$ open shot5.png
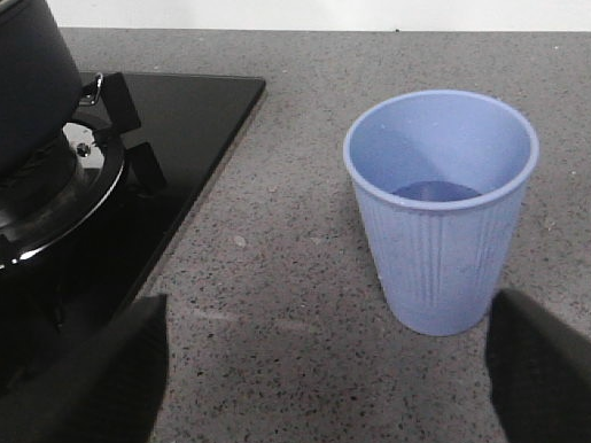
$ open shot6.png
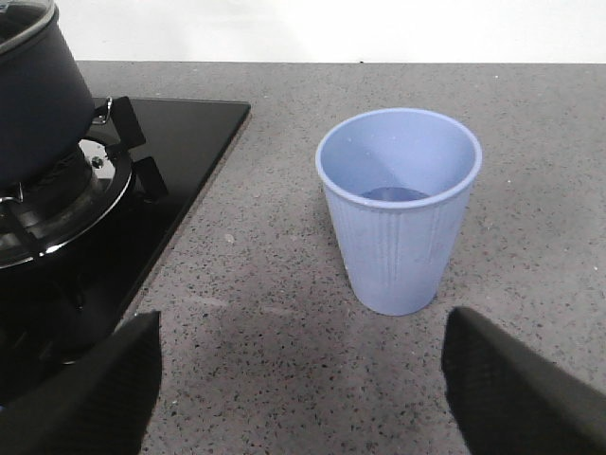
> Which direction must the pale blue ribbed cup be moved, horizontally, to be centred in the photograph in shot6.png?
Left.
